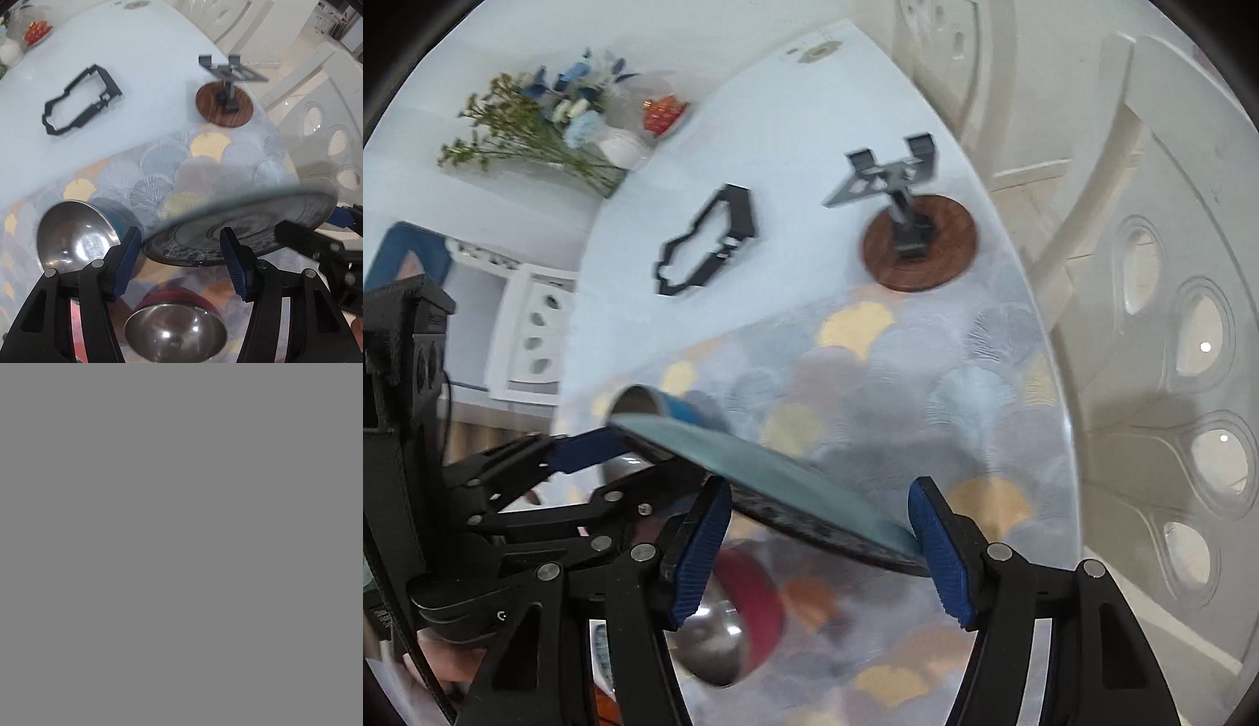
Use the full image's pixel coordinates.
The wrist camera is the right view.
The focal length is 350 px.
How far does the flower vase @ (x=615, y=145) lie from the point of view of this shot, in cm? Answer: about 56.1 centimeters
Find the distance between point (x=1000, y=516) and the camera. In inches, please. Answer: about 7.2 inches
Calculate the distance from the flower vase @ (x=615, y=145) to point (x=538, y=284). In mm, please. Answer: about 412 millimeters
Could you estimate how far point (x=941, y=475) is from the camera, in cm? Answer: about 20.7 centimeters
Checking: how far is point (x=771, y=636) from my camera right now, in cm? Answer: about 21.6 centimeters
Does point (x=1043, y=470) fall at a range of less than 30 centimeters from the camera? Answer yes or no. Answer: yes
